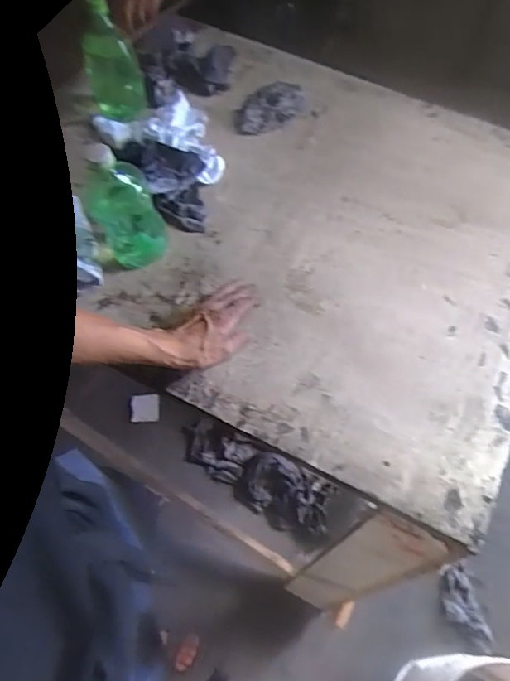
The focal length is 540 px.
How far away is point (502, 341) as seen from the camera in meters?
0.789

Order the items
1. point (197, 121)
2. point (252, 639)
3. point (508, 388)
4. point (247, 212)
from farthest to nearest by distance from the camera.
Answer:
point (252, 639)
point (197, 121)
point (247, 212)
point (508, 388)

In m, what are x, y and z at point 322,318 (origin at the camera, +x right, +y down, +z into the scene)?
(0.100, -0.033, 0.794)

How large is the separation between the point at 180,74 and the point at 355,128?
0.364m

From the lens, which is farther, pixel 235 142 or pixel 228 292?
pixel 235 142

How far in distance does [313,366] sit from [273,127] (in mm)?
531

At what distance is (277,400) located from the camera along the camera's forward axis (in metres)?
0.719

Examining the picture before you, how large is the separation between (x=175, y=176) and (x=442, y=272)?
46.0cm

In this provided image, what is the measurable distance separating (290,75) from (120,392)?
95.2 centimetres

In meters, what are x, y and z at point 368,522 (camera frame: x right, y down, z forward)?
(0.156, 0.249, 0.734)

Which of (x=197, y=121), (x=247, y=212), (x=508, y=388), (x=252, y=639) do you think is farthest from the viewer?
(x=252, y=639)

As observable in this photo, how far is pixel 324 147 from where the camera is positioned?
3.381 ft

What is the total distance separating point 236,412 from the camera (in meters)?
0.700

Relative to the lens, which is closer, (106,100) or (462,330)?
(462,330)

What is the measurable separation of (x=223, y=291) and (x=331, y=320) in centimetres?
16.7

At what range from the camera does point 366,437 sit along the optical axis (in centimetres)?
69.5

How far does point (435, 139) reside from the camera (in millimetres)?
1061

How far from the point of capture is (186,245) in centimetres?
85.4

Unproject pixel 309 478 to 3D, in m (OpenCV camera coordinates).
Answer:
(0.149, 0.378, 1.467)

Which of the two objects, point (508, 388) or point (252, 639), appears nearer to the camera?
point (508, 388)

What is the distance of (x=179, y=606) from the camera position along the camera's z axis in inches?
53.61

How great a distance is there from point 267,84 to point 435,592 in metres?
1.286

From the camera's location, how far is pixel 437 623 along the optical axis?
1.324 metres
